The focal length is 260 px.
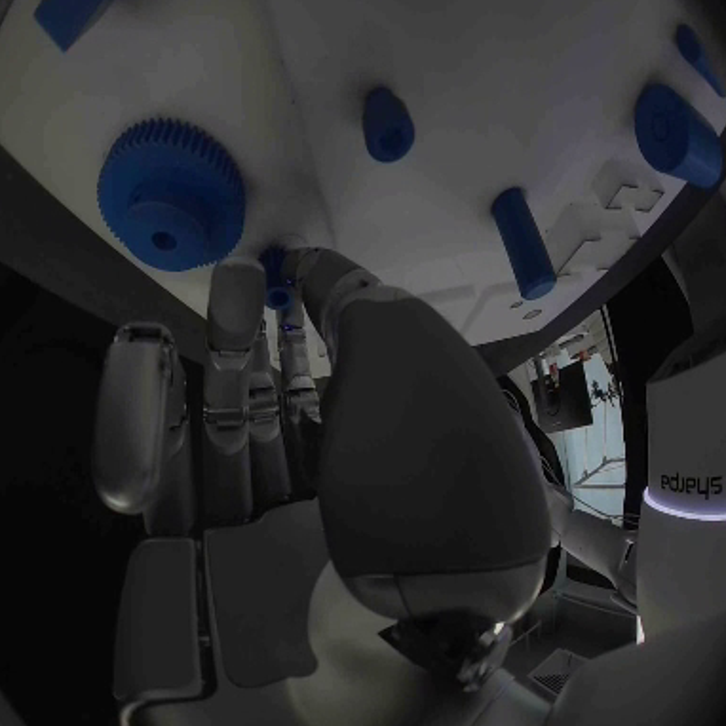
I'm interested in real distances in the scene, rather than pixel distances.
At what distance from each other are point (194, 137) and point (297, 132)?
0.115 feet

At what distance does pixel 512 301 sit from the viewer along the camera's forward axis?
21.5cm

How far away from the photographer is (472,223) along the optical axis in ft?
0.36

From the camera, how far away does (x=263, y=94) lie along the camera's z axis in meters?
0.06

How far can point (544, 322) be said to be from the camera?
11.93 inches

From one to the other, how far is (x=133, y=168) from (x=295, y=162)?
0.06 metres

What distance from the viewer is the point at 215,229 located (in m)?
0.08

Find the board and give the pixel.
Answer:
(455, 6)

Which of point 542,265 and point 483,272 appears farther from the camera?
point 483,272

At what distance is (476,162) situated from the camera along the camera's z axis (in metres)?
0.08

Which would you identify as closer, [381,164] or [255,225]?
[381,164]

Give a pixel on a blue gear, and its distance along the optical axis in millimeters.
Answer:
(171, 194), 61 millimeters

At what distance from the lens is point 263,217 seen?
0.10m

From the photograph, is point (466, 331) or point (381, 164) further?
point (466, 331)

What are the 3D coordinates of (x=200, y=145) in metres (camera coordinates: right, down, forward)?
(-0.051, -0.056, 0.059)

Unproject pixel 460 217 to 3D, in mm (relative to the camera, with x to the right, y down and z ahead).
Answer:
(45, -52, 105)

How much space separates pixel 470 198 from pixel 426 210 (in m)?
0.02

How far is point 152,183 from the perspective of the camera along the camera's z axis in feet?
0.18
